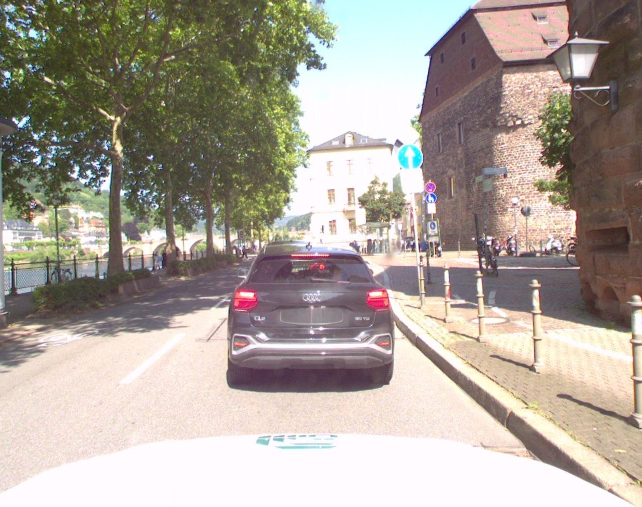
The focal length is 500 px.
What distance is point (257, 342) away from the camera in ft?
16.3

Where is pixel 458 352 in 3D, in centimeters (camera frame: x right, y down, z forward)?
(157, 113, 606)

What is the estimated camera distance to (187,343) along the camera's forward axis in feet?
25.1

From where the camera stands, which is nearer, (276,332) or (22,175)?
(276,332)

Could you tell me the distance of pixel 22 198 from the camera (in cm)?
1958

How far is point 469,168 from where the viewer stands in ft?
149

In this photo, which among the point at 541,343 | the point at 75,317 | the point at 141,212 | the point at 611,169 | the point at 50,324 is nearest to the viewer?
the point at 541,343

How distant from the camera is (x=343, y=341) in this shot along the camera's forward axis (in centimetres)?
498

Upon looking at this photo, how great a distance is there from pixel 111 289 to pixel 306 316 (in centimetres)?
1356

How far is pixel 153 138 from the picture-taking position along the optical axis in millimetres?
20998

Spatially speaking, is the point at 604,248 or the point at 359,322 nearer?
the point at 359,322

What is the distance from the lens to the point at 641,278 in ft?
21.5

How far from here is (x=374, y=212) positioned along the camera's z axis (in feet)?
143

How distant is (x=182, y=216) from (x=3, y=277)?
3439 centimetres

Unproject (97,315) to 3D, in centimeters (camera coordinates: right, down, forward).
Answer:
(-557, 151, 1214)

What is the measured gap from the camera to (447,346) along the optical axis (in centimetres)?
657

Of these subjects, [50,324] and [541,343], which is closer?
[541,343]

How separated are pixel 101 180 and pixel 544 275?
22.9 m

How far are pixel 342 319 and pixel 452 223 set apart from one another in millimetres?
46079

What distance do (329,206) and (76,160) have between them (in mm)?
45877

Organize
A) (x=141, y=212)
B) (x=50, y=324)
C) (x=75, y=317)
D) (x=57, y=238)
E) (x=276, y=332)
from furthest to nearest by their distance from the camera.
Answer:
(x=141, y=212) → (x=57, y=238) → (x=75, y=317) → (x=50, y=324) → (x=276, y=332)

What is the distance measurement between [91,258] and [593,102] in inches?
881

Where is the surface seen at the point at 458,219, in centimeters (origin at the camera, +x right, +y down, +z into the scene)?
(1256, -311, 4795)
